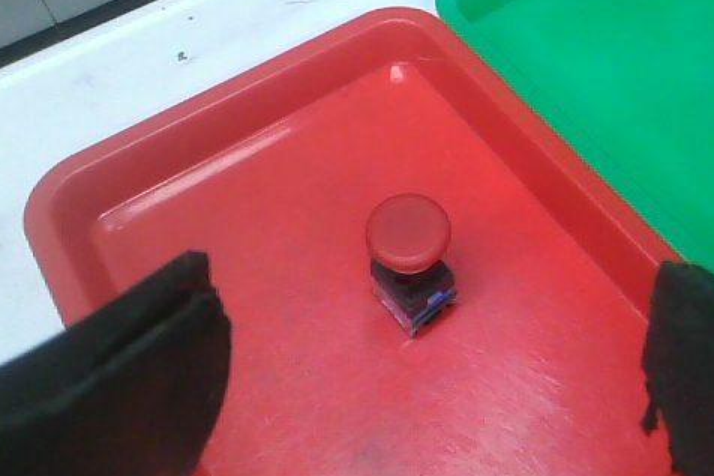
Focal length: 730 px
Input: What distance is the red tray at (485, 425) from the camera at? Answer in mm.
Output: 346 millimeters
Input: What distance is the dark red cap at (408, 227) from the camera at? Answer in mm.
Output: 319 millimeters
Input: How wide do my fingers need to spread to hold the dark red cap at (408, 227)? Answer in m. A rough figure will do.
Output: 0.04 meters
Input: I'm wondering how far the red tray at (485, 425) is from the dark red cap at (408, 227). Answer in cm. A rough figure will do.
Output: 10 centimeters
